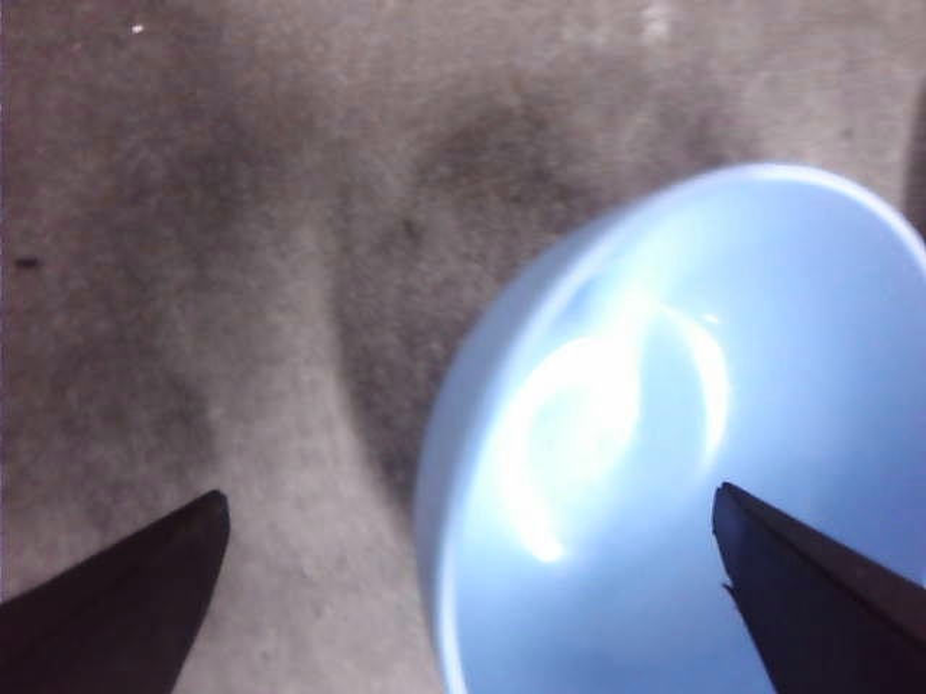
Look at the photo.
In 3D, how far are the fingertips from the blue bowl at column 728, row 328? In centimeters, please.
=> approximately 9.1 centimeters
